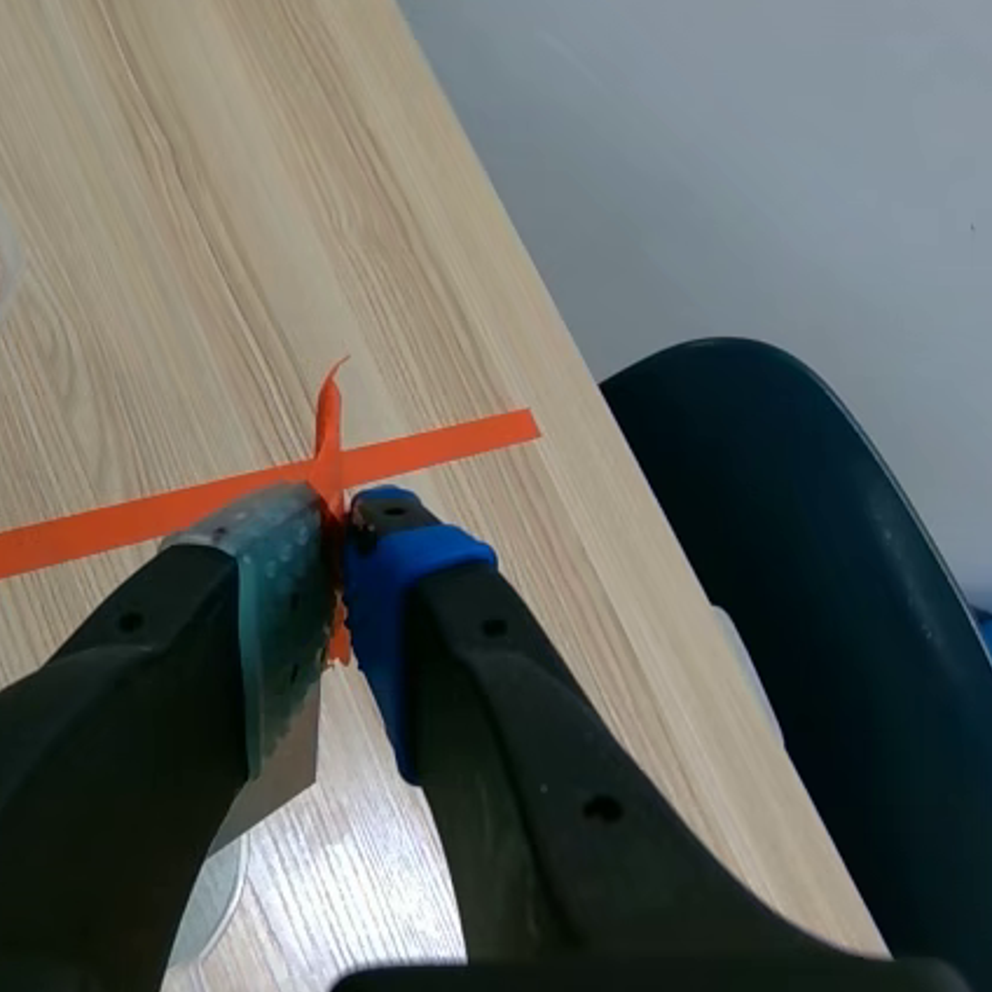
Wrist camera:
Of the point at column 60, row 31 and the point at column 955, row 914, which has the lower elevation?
point at column 60, row 31
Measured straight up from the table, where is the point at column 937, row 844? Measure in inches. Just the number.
1.2
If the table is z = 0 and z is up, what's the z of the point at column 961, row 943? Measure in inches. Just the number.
0.9
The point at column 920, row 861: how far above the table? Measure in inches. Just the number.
0.7
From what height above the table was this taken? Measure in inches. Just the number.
15.4
